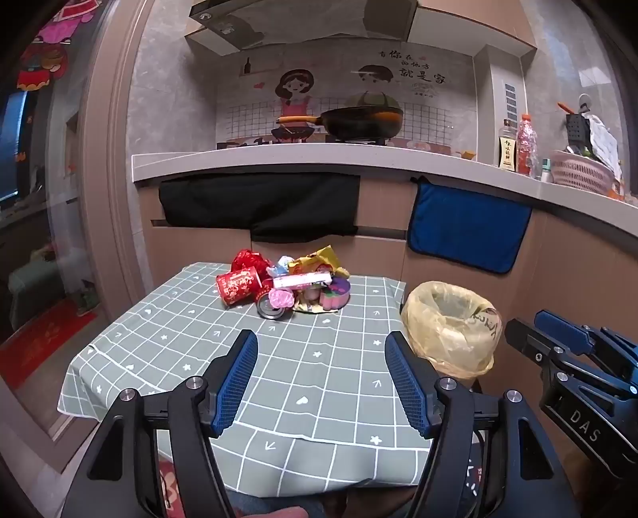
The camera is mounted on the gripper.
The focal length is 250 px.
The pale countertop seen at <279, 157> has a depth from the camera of 22.5 in.
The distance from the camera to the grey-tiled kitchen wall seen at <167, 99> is 27.6 in.
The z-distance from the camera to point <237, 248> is 28.4 in.
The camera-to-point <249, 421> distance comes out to 9.8 in.
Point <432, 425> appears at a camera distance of 2.4 in.
